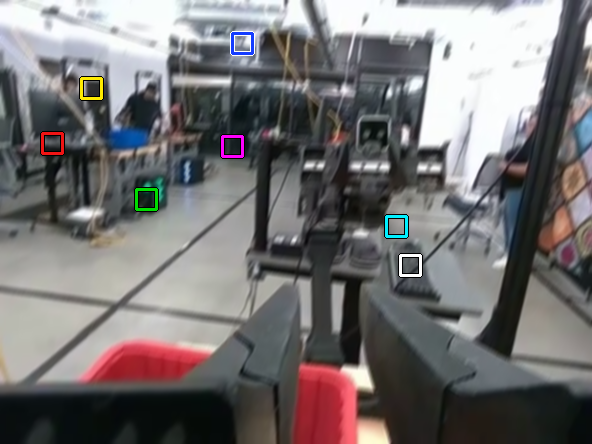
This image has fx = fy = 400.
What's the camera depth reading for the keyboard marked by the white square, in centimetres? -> 161 centimeters
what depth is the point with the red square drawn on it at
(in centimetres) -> 443 centimeters
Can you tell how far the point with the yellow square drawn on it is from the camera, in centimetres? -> 561 centimeters
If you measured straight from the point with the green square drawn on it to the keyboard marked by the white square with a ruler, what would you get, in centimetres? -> 453 centimeters
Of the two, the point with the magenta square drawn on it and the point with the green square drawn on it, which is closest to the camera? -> The point with the green square drawn on it
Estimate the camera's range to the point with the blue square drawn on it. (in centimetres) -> 627 centimeters
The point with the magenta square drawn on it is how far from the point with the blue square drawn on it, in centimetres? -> 159 centimeters
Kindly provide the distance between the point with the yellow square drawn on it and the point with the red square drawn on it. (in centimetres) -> 156 centimeters
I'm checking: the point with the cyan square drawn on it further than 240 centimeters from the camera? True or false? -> True
